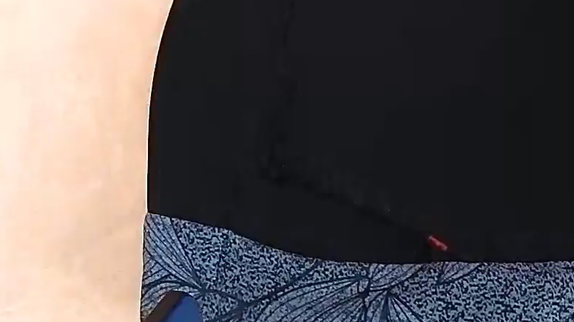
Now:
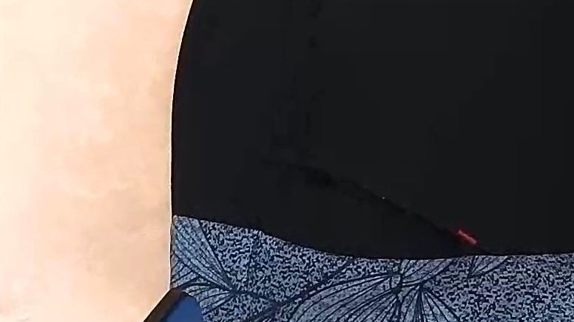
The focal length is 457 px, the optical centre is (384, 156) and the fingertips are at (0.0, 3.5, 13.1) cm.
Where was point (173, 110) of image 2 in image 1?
[151, 108]
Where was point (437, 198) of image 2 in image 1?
[408, 200]
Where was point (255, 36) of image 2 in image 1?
[232, 34]
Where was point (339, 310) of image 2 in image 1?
[305, 312]
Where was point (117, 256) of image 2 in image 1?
[96, 254]
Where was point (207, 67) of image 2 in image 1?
[187, 66]
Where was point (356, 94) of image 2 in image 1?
[331, 93]
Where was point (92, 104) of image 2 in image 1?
[76, 102]
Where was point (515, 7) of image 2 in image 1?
[497, 4]
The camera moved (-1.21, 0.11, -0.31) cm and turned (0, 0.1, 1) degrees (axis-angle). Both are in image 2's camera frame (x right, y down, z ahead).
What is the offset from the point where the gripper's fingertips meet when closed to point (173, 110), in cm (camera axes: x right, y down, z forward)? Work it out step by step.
In image 1: (151, 108)
Lens distortion: too large to triangulate
Estimated depth ≈ 20.1 cm
Right of the camera ≈ -10.1 cm
Down from the camera ≈ -2.2 cm
Offset = (right, down, depth) - fingertips = (-10.1, -2.2, 20.1) - (0.0, 3.5, 13.1) = (-10.1, -5.7, 7.0) cm
Would closing now pinch that exact spot? no
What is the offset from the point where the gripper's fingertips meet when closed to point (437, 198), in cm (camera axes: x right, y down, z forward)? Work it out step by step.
In image 1: (408, 200)
Lens distortion: small
With the camera's turn undone = (408, 200) rotated by (0, -0.1, -1) degrees = (408, 200)
Shift in x = 408 - 437 = -29 px
Pixels from centre = 408 - 384 = 24 px
Depth = (focal length * move right - pixels from centre * move ahead) / shift = (457 * (-1.21) - 24 * (-0.31)) / (-29) = (-552.97 - (-7.44)) / (-29) = -545.53 / (-29) = 18.8 cm
Right of the camera = (x - centre x) * depth / focal length = (437 - 384) * 18.8 / 457 = 2.2 cm
Down from the camera = (y - centre y) * depth / focal length = (198 - 156) * 18.8 / 457 = 1.7 cm
Offset = (right, down, depth) - fingertips = (2.2, 1.7, 18.8) - (0.0, 3.5, 13.1) = (2.2, -1.8, 5.7) cm
Would closing now pinch that exact spot? no
